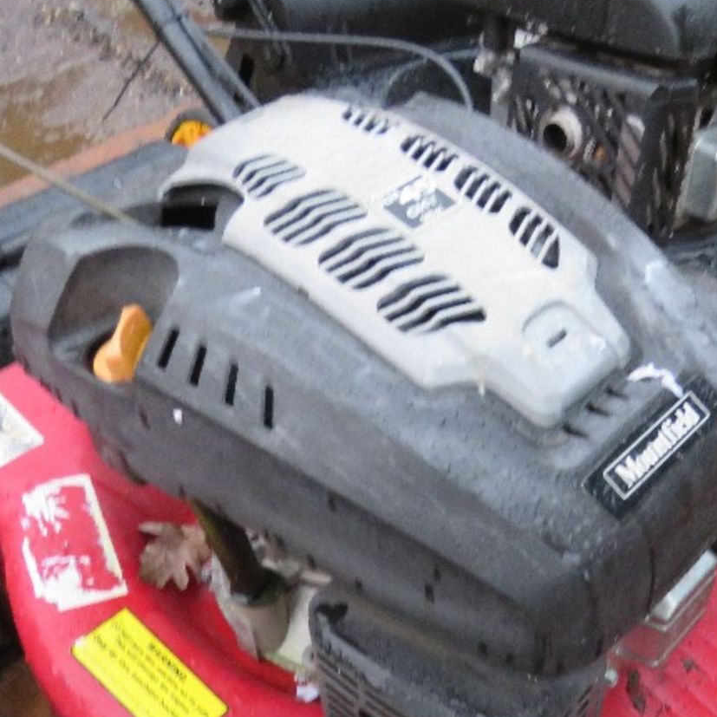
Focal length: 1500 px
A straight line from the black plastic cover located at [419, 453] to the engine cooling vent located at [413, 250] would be 0.115 m long.
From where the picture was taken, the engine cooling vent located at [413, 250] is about 0.690 m away.
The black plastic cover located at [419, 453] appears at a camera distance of 0.630 m.
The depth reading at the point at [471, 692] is 0.696 m.
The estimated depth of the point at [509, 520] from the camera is 0.621 m.
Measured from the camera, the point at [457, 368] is 0.649 m away.
